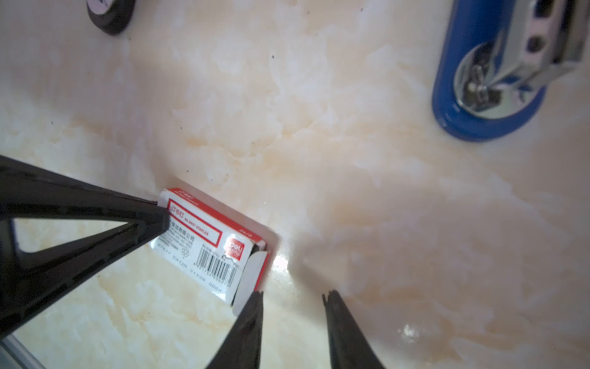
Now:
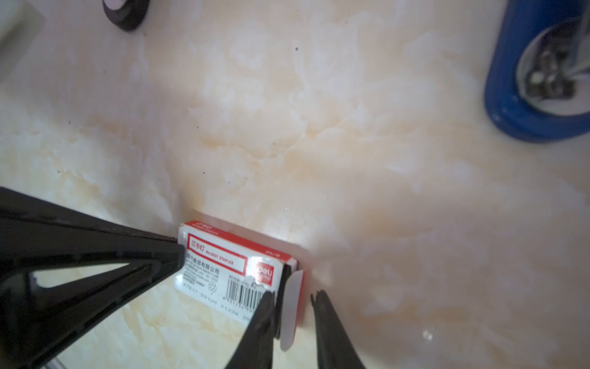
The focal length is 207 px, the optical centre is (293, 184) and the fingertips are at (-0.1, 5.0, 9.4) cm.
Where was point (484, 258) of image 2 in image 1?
[435, 242]
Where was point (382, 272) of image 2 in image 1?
[349, 258]
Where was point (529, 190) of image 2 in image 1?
[469, 183]
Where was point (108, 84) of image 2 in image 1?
[92, 85]
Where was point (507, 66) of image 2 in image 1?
[447, 76]
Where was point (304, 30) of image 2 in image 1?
[280, 40]
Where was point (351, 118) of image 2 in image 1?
[322, 120]
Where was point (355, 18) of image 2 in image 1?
[324, 30]
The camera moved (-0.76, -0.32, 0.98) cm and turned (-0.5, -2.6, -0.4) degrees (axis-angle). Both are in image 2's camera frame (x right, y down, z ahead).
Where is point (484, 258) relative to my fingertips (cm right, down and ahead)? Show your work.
Match in image 1: (435, 242)
Lens distortion: small
Corrected for the turn = (435, 242) rotated by (0.5, 2.6, 0.4) degrees = (448, 243)
Parallax in x = 448 - 484 = -36 px
Pixels from centre = 448 - 293 = 155 px
Depth = (focal length × move right - pixels from centre × move ahead) / parallax = (207 × (-0.76) - 155 × 0.98) / (-36) = (-157.32 - 151.9) / (-36) = -309.22 / (-36) = 8.6 cm
Right of the camera ≈ 7.9 cm
Down from the camera ≈ 2.8 cm
From the fingertips = (right, down, depth) - fingertips = (7.9, 2.8, 8.6) - (-0.1, 5.0, 9.4) = (8.0, -2.2, -0.8) cm
Between the fingers? no
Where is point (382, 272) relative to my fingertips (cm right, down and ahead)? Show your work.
Match in image 1: (349, 258)
Lens distortion: small
Corrected for the turn = (349, 258) rotated by (0.5, 2.6, 0.4) degrees = (359, 257)
Parallax in x = 359 - 382 = -23 px
Pixels from centre = 359 - 293 = 66 px
Depth = (focal length × move right - pixels from centre × move ahead) / parallax = (207 × (-0.76) - 66 × 0.98) / (-23) = (-157.32 - 64.68) / (-23) = -222 / (-23) = 9.7 cm
Right of the camera ≈ 4.1 cm
Down from the camera ≈ 3.8 cm
From the fingertips = (right, down, depth) - fingertips = (4.1, 3.8, 9.7) - (-0.1, 5.0, 9.4) = (4.2, -1.2, 0.3) cm
Between the fingers? maybe
